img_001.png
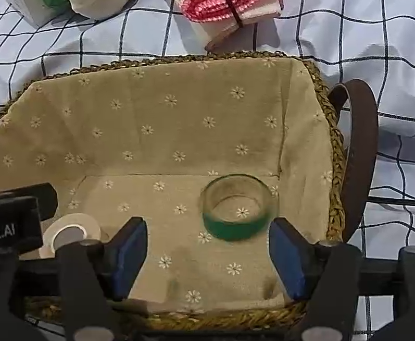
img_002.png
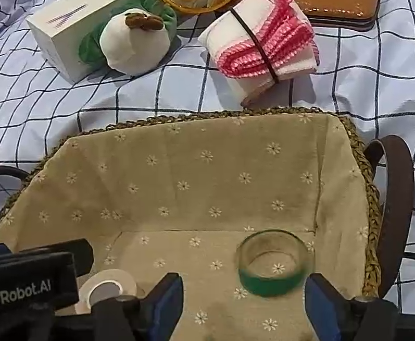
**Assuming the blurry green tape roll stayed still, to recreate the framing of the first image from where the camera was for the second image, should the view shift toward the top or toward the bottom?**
Toward the bottom

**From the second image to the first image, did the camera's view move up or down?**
Down

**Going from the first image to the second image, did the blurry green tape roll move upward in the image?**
No

